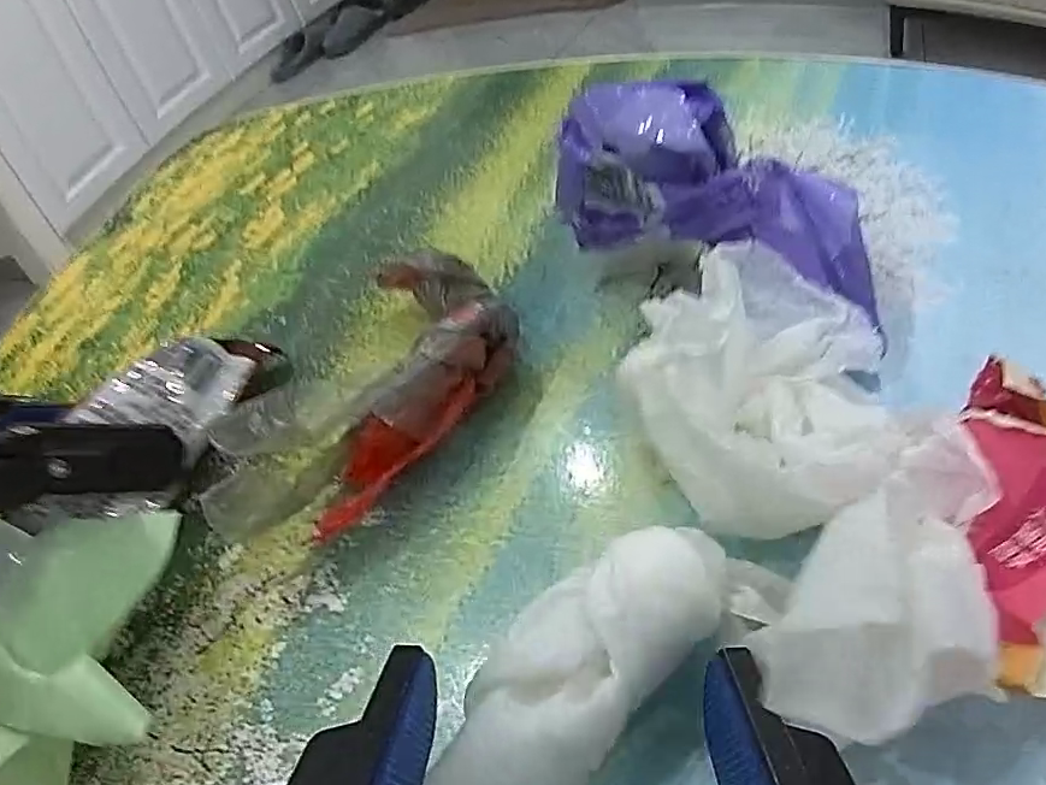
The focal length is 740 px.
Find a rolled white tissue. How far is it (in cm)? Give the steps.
Pixel: (587, 671)
Edge pixels: (491, 650), (613, 747)
Size in pixels = √((613 − 491)² + (747 − 650)²) = 156 px
True size ≈ 2.5 cm
Distance from the camera = focal length × true size / size in pixels = 740 × 2.5 / 156 = 11.9 cm
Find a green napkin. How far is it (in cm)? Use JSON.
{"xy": [46, 623], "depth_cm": 13.7}
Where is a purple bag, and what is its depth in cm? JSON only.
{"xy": [672, 177], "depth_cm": 16.1}
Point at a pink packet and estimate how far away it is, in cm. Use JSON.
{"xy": [1033, 502], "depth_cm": 10.8}
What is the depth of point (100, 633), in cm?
14.9
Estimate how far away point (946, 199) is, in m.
0.194
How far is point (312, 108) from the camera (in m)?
0.365
